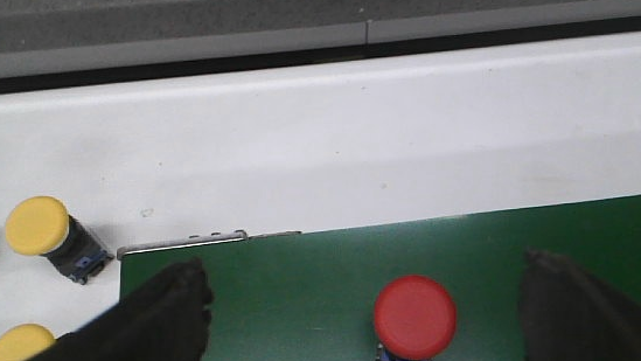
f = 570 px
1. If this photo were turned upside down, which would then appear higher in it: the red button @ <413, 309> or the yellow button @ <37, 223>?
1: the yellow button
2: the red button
2
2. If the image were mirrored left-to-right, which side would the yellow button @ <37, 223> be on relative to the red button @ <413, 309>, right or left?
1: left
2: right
2
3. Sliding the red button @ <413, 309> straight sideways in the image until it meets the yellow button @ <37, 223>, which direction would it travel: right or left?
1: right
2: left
2
